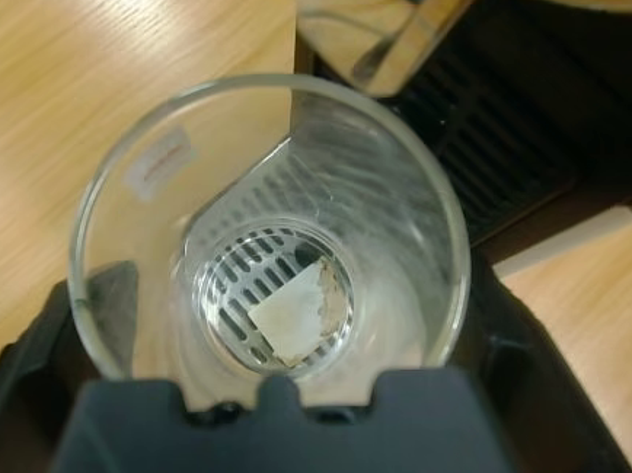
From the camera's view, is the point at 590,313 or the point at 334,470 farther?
the point at 590,313

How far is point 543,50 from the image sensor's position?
7.8 centimetres

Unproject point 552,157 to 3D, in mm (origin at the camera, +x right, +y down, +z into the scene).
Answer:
(44, -14, 89)

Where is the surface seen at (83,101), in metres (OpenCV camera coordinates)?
(-0.109, -0.064, 0.202)

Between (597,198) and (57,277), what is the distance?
188 millimetres

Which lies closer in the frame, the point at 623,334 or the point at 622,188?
the point at 622,188

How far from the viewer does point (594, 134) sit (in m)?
0.080

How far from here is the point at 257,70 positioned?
8.43 inches

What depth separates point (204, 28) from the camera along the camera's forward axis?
0.219 m

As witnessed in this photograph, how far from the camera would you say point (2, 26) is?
0.692ft

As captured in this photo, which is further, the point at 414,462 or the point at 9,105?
the point at 9,105

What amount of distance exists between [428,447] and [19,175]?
21.0 centimetres

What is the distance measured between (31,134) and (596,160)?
21.6cm

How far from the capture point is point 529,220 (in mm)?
107

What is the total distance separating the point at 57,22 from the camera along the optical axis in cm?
21.4

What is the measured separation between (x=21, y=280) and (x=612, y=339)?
0.252m

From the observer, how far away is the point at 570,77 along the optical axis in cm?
7.8
